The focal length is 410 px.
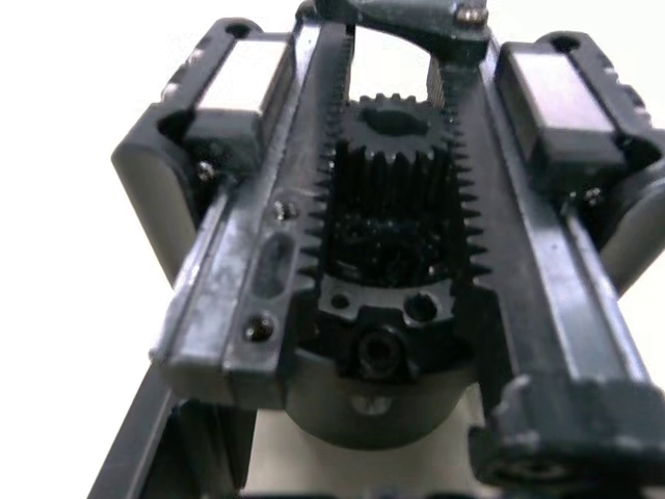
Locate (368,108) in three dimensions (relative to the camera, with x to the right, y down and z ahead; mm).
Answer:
(6, -23, 67)

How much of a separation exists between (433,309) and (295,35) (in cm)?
5.5

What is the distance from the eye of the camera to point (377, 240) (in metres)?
0.068

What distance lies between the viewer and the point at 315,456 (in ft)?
0.273

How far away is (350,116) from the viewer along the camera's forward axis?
0.068 metres

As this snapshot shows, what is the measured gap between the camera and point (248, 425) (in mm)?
75

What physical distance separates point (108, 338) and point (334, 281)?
6.6cm

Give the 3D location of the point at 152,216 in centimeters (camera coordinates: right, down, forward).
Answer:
(-2.8, -0.5, 6.2)

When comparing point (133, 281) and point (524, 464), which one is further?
point (133, 281)

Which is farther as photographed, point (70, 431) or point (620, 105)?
point (70, 431)

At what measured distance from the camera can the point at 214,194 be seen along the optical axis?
0.197ft

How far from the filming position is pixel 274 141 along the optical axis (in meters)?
0.060

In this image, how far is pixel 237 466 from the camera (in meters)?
0.074

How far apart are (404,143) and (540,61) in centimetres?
2.5

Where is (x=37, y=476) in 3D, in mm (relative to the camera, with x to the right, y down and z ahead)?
(-58, 45, 79)

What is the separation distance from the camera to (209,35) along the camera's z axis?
6.9 centimetres

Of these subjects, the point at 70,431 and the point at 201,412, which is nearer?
the point at 201,412

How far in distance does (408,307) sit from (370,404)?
0.061 ft

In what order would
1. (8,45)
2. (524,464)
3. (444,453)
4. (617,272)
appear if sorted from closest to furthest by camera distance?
1. (524,464)
2. (617,272)
3. (444,453)
4. (8,45)

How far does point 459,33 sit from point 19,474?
11.7 cm

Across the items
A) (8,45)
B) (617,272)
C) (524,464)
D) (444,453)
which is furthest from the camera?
(8,45)

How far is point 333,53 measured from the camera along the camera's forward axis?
0.232ft

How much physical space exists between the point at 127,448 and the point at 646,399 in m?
0.062
